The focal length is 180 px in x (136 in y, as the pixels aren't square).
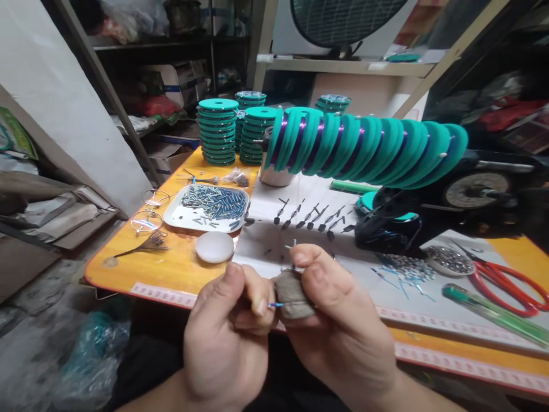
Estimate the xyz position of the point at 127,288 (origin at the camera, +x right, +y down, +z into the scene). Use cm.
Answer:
(-18.7, 14.2, 19.9)

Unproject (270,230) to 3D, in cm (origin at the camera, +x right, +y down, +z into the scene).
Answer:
(-0.9, 5.1, 30.1)

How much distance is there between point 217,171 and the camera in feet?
1.37

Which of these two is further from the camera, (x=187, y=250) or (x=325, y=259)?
(x=187, y=250)

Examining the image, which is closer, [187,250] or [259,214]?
[187,250]

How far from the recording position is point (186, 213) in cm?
30.5

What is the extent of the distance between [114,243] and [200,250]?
0.469 feet

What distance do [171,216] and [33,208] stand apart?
759mm

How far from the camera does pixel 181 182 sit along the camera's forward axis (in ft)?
1.17

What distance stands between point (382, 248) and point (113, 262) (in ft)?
1.29

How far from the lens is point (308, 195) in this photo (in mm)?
395

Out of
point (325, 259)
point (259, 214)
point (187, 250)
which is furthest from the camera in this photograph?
point (259, 214)

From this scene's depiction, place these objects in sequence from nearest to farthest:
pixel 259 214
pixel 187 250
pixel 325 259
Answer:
pixel 325 259, pixel 187 250, pixel 259 214

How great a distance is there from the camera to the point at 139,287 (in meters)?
0.20

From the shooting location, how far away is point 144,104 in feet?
2.93

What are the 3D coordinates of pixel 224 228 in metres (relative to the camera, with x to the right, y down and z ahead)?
(-0.084, 0.051, 0.296)

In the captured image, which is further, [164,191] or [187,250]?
[164,191]

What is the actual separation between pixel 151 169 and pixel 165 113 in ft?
1.37

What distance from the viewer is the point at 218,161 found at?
42.5 cm

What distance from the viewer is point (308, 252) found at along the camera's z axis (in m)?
0.14

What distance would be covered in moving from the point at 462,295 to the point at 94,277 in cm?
46.4

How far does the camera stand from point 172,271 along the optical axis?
0.23 meters

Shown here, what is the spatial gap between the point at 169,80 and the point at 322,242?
1.38 m
